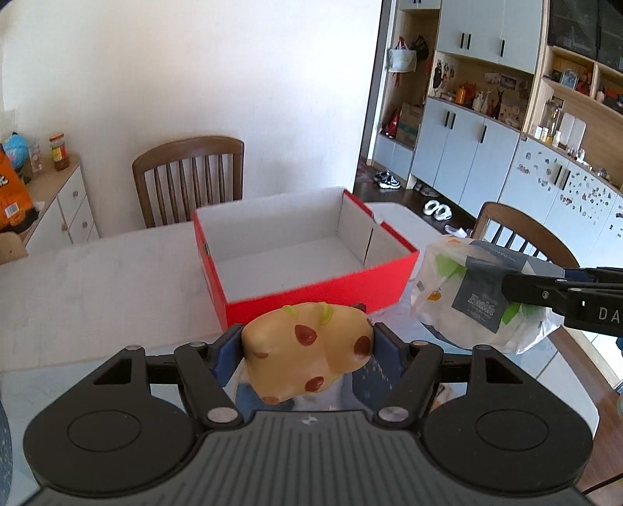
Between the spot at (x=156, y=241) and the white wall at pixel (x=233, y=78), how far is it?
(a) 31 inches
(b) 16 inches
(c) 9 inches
(a) 31 inches
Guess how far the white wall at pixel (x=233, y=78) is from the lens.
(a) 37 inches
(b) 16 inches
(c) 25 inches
(a) 37 inches
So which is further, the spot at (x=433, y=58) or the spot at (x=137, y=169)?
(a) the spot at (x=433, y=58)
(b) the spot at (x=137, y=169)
(a) the spot at (x=433, y=58)
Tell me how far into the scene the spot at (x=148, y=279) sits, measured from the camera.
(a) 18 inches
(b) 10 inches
(a) 18 inches
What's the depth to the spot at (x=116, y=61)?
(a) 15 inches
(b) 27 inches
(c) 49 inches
(b) 27 inches
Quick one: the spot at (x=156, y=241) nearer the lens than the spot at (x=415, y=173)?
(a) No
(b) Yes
(b) Yes
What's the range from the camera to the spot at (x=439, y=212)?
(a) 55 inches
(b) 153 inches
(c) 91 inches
(c) 91 inches
